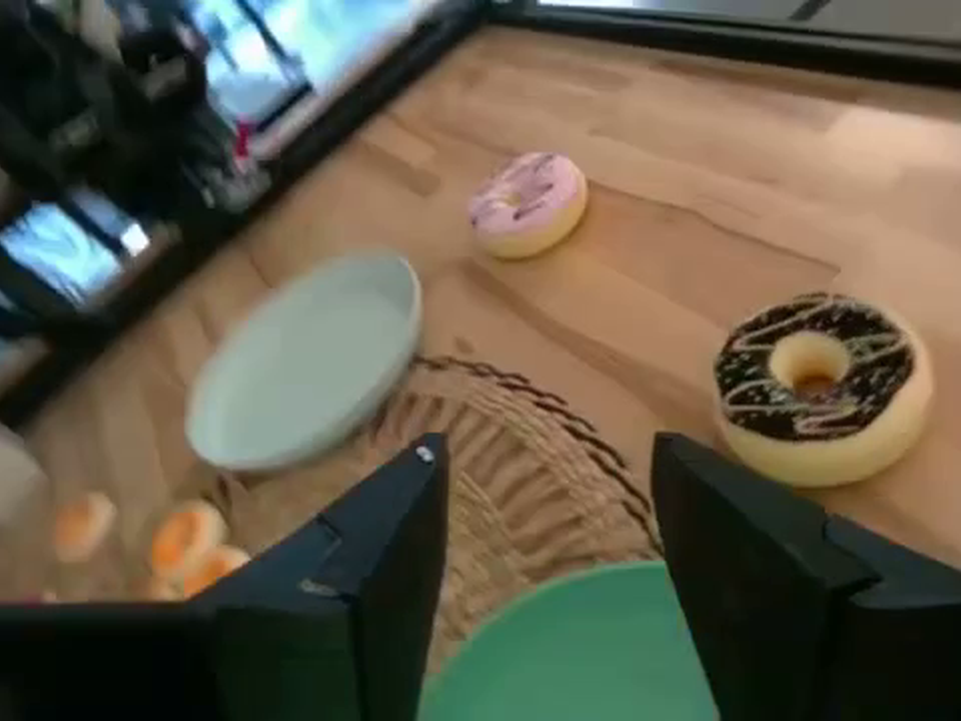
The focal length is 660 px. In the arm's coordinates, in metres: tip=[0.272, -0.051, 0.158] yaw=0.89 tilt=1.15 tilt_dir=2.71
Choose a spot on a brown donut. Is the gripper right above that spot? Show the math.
Brown donut: pixel (821, 387)
Where the gripper would land: (772, 702)
Error right in the image ≈ 0.051 m
Error up in the image ≈ 0.102 m
Image right, in the arm's axes = (cos(yaw), sin(yaw)) = (cos(0.89), sin(0.89)) = (0.629, 0.777)
Image up, in the arm's axes = (-sin(yaw), cos(yaw)) = (-0.777, 0.629)
Move = error right × image right + error up × image up = 0.051 × (0.629, 0.777) + 0.102 × (-0.777, 0.629) = (-0.047, 0.104) m
Target = tip + move = (0.272, -0.051) + (-0.047, 0.104) = (0.225, 0.053) m
Distance to move = √((-0.047)² + 0.104²) = 0.114 m
Lined up (within 0.02 m)? 0.114 ≥ 0.02, so no
